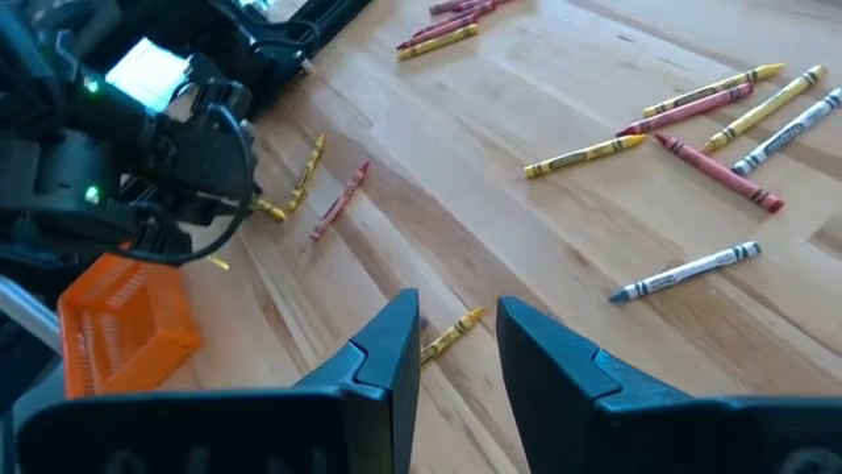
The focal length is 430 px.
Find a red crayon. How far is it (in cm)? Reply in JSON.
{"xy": [691, 156], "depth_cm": 29.4}
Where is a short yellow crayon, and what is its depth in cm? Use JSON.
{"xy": [761, 73], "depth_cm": 29.7}
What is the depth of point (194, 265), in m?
0.473
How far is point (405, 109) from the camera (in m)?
0.436
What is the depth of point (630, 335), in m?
0.271
